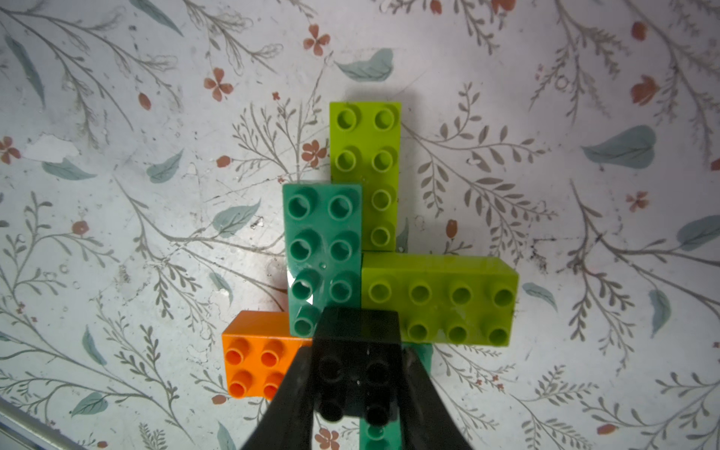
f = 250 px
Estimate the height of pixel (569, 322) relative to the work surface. It's 0.0 in up.
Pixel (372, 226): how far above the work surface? It's 1.0 in up.
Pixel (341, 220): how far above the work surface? Its height is 1.6 in.
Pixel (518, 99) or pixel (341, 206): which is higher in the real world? It's pixel (341, 206).
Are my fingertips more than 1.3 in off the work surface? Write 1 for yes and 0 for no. 1
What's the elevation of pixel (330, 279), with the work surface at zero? It's 1.6 in up.
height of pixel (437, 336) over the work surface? Its height is 1.7 in.
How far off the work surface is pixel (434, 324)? Its height is 1.7 in.
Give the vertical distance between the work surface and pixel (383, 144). Its height is 0.9 in.
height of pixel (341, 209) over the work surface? It's 1.5 in up.
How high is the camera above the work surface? The camera is at 5.4 in.
